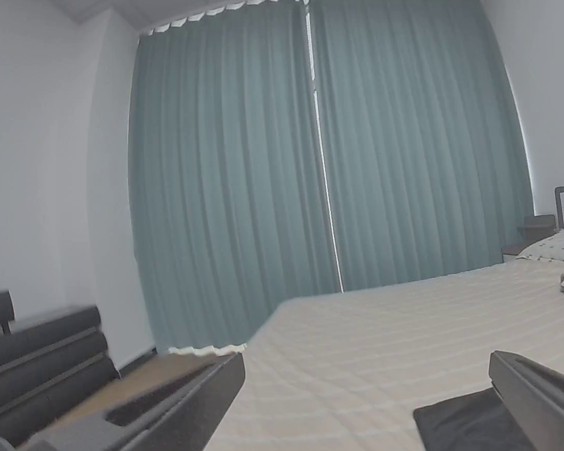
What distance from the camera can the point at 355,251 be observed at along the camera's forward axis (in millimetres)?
1864

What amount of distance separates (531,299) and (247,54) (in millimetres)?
2510

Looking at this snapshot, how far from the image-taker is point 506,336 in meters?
0.556

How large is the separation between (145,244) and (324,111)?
5.833ft

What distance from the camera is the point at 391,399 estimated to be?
490mm

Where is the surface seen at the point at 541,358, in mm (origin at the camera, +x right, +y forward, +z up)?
(587, 392, -332)

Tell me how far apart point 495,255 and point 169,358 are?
277.0 centimetres

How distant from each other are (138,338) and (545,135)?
352.3 centimetres

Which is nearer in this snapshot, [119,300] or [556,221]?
[556,221]

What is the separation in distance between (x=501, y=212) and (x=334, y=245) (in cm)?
137.1

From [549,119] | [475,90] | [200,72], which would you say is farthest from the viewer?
[200,72]

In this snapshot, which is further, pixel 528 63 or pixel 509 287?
pixel 528 63

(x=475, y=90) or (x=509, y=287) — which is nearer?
(x=509, y=287)

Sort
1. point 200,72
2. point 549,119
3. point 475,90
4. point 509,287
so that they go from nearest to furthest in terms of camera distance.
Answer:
point 509,287, point 549,119, point 475,90, point 200,72

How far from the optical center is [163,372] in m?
1.847

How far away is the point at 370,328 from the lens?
93.7 centimetres

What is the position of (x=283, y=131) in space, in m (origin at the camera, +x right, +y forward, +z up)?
(-0.009, 1.979, 0.696)

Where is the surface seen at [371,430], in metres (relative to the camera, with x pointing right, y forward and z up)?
(0.144, 0.413, -0.394)

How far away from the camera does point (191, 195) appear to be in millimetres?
2142

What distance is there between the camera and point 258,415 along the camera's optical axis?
55.1 cm

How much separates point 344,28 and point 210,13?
1.261 metres

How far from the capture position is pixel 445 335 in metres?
0.698

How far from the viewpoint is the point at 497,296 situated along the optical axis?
2.790 ft
